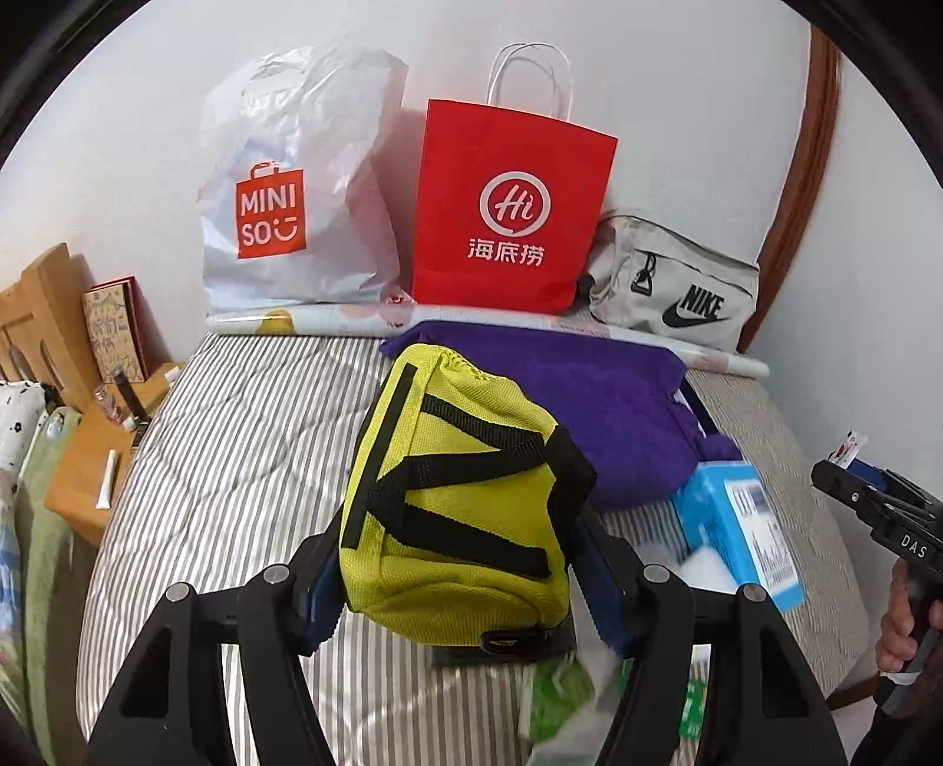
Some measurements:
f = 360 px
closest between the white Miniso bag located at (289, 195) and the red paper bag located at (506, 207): the white Miniso bag
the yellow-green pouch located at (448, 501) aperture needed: 6.5 centimetres
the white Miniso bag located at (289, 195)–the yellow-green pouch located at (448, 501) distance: 35.0 centimetres
